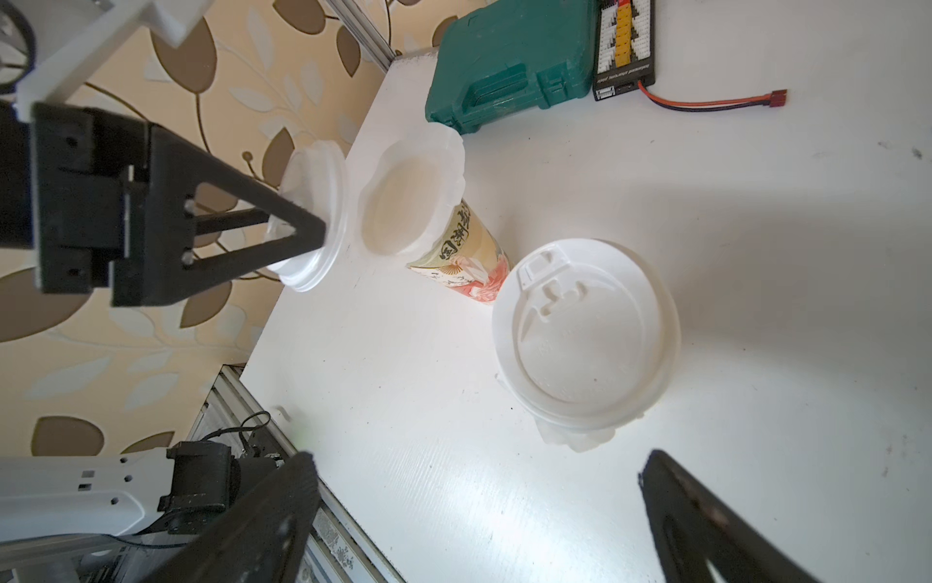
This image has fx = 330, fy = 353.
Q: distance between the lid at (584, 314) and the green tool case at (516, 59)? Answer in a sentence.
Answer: The direct distance between the lid at (584, 314) and the green tool case at (516, 59) works out to 40.8 cm.
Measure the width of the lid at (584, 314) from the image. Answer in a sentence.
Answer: To fit around the lid at (584, 314), the fingers should spread 8.2 cm.
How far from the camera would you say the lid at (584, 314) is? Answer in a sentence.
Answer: The range from the camera to the lid at (584, 314) is 15.5 cm.
